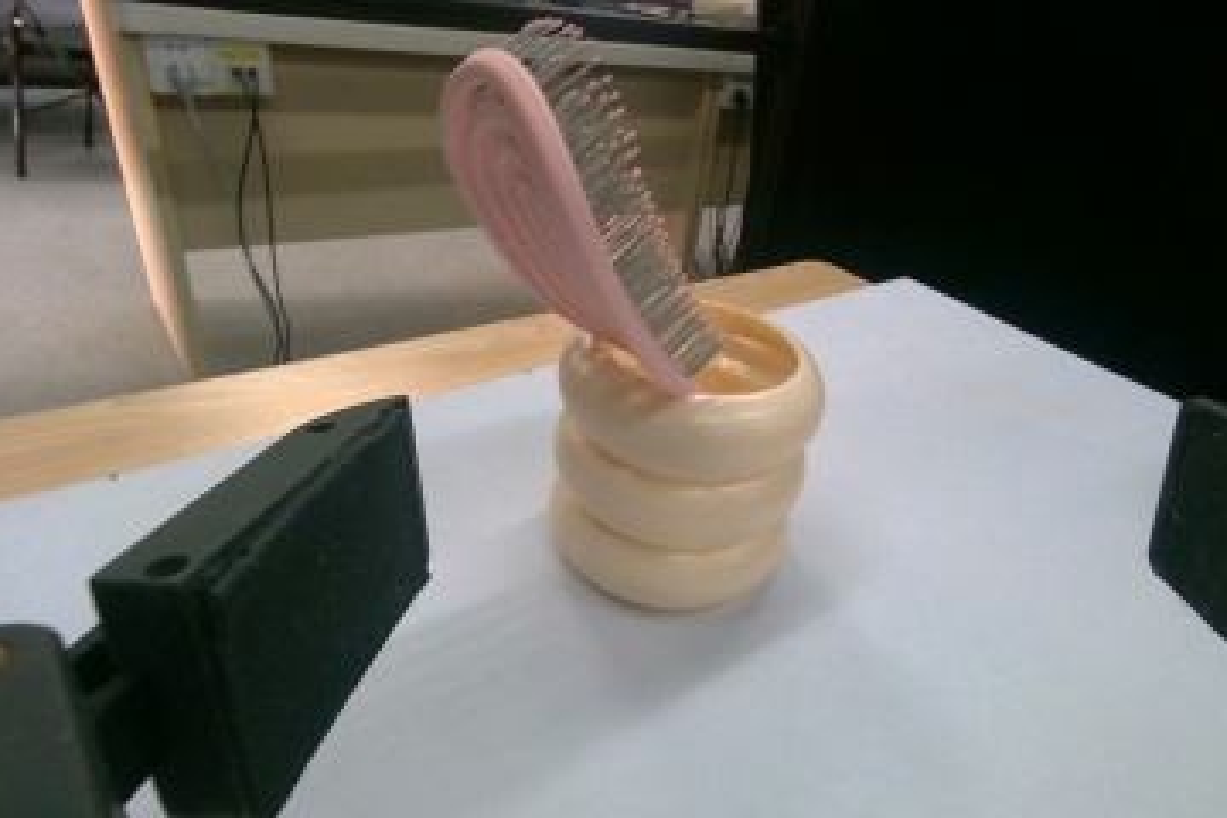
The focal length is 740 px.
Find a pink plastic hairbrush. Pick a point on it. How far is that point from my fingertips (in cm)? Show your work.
Where the fingertips would meet: pixel (774, 422), depth ≈ 11.2 cm
Pink plastic hairbrush: pixel (540, 148), depth ≈ 17.4 cm
Ahead = object depth - fingertip depth = 17.4 - 11.2 = 6.2 cm
Right of the fingertips ≈ -5.0 cm
Down from the fingertips ≈ -6.3 cm
Total distance = sqrt(ahead^2 + right^2 + down^2) = sqrt(6.2^2 + (-5.0)^2 + (-6.3)^2) = 10.2 cm
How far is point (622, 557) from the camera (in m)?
0.284
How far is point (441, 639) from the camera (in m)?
0.274
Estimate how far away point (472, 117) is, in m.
0.196
